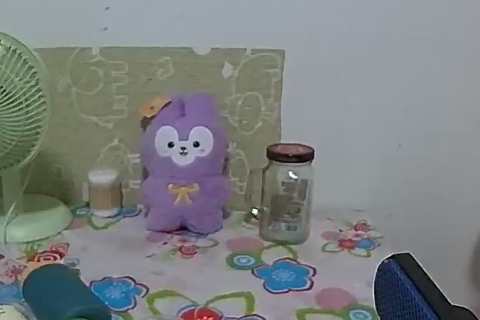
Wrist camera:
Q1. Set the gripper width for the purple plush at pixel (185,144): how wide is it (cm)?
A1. 13.0 centimeters

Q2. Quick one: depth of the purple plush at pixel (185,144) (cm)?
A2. 71.4 centimeters

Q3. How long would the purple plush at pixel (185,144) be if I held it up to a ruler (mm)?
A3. 216 millimeters

